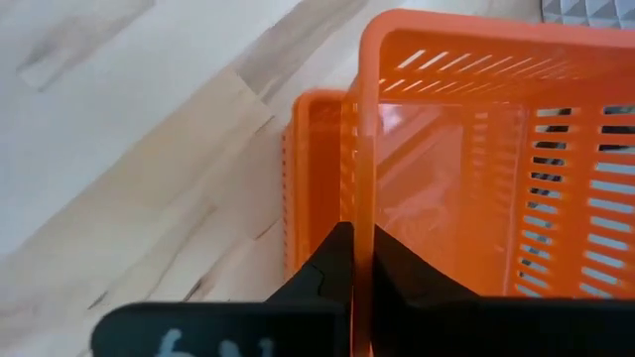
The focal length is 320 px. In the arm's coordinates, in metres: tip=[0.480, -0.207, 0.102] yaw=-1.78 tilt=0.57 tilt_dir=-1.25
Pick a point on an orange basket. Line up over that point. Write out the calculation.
Orange basket: at (468, 152)
Going straight down, the gripper lands at: (250, 195)
Gap right in the image ≈ 0.106 m
Gap up in the image ≈ 0.029 m
Image right, in the arm's axes = (cos(yaw), sin(yaw)) = (cos(-1.78), sin(-1.78)) = (-0.208, -0.978)
Image up, in the arm's axes = (-sin(yaw), cos(yaw)) = (0.978, -0.208)
Move = gap right × image right + gap up × image up = 0.106 × (-0.208, -0.978) + 0.029 × (0.978, -0.208) = (0.006, -0.110) m
Goal = tip + move = (0.480, -0.207) + (0.006, -0.110) = (0.486, -0.317) m
Length of the move = √(0.006² + (-0.110)²) = 0.110 m
Lined up before the move (within 0.02 m)? 0.110 ≥ 0.02, so no
